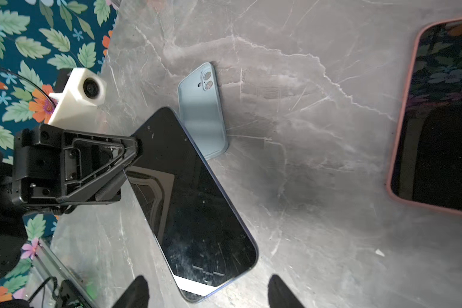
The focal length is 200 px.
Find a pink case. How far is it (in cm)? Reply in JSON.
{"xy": [439, 121], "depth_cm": 16.1}
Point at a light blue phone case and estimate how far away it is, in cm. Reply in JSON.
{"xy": [201, 112], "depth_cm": 32.3}
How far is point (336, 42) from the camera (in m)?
0.23
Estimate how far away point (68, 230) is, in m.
0.50
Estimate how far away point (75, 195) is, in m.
0.19
